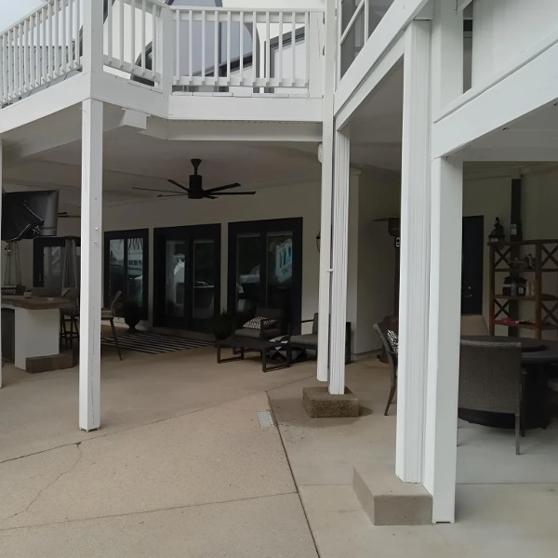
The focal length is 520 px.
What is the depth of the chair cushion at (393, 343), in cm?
429.7
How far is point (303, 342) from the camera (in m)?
6.770
